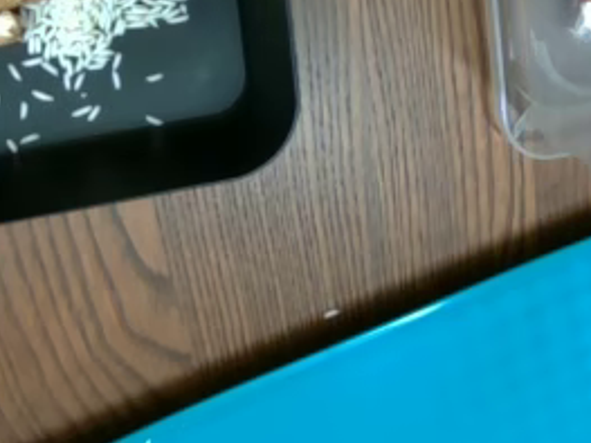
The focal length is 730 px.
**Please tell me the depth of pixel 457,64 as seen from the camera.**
Somewhere near 28.5 centimeters.

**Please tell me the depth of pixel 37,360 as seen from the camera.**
Somewhere near 29.3 centimeters.

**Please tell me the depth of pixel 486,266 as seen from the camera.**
Somewhere near 32.9 centimeters.

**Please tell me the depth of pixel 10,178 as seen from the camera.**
Somewhere near 25.4 centimeters.

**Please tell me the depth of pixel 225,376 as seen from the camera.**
Somewhere near 31.7 centimeters.

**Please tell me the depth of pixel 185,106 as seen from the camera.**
Somewhere near 26.5 centimeters.

